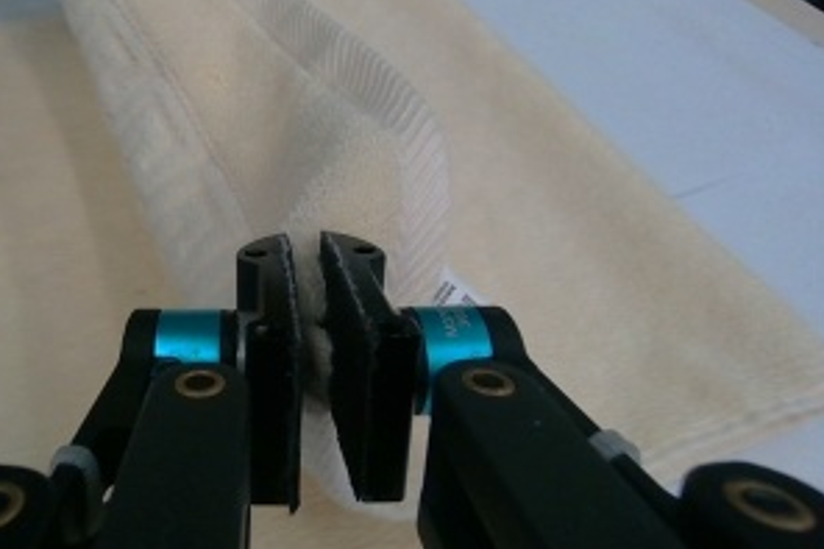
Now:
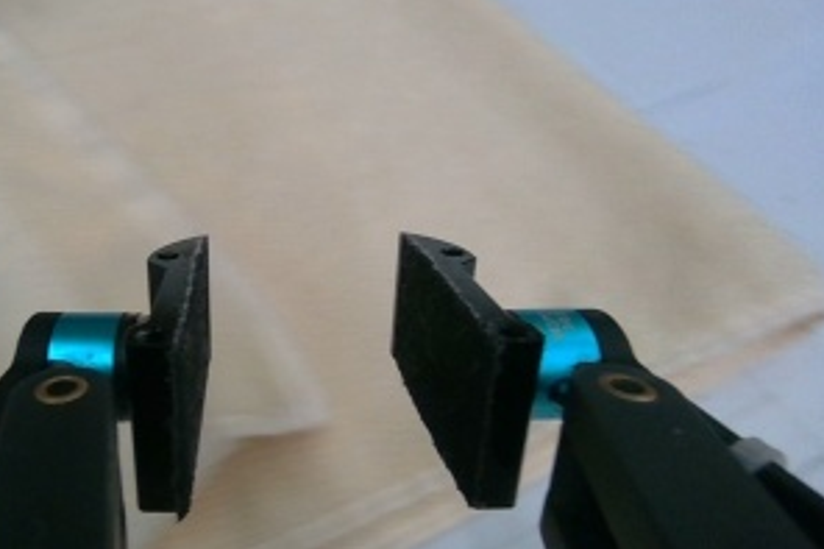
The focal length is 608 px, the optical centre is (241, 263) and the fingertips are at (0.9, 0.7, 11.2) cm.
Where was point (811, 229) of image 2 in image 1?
[812, 321]
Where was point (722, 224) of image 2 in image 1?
[735, 302]
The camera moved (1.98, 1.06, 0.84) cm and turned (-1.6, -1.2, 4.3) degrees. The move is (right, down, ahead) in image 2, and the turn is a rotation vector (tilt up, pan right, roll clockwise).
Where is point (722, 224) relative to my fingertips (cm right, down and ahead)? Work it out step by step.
Same point in image 1: (735, 302)
Lens distortion: small
With the camera's turn undone = (735, 302) rotated by (1.6, 1.2, -4.3) degrees = (757, 247)
Shift in x = 757 - 722 = 35 px
Pixels from centre = 757 - 241 = 516 px
Depth = (focal length * move right - pixels from centre * move ahead) / shift = (608 * 1.98 - 516 * 0.84) / 35 = (1203.84 - 433.44) / 35 = 770.4 / 35 = 22.0 cm
Right of the camera ≈ 17.7 cm
Down from the camera ≈ -1.4 cm
From the fingertips = (right, down, depth) - fingertips = (17.7, -1.4, 22.0) - (0.9, 0.7, 11.2) = (16.8, -2.1, 10.8) cm
Would closing now pinch that exact spot? no
